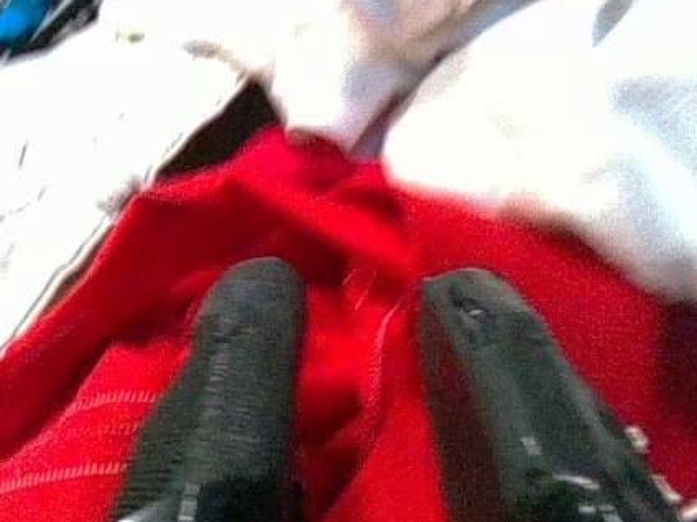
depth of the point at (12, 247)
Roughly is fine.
That's 8 inches.
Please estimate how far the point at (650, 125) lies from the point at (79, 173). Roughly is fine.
It comes to 7 inches.
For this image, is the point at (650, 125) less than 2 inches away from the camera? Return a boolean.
false
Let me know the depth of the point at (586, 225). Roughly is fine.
It's 4 inches away.
